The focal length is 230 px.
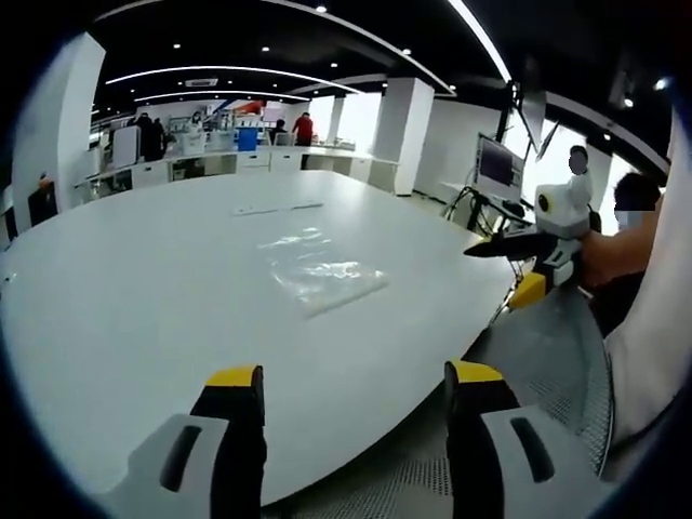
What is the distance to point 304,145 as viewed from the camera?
162.80 inches

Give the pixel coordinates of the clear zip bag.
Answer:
[322,270]

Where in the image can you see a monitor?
[498, 164]

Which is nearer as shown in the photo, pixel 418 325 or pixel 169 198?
pixel 418 325

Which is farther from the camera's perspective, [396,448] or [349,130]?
[349,130]

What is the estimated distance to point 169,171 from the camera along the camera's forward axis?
166.9cm

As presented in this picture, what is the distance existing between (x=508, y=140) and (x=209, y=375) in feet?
16.911

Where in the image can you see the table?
(141, 292)

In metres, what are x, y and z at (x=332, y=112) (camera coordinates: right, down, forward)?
(-0.571, -4.284, 5.696)

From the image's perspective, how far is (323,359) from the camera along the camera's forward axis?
24.0cm

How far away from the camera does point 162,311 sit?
0.755ft

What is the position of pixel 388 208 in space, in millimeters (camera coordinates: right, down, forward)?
(135, -191, 826)

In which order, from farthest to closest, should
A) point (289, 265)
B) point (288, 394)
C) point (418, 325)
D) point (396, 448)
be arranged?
point (289, 265)
point (418, 325)
point (288, 394)
point (396, 448)

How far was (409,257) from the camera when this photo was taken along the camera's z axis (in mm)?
501

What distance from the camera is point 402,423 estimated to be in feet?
0.593

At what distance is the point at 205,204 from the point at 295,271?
445 millimetres

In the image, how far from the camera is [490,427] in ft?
0.158

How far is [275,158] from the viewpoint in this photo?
237.8cm

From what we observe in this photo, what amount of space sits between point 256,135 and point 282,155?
40.6cm

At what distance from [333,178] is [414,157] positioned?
12.833ft
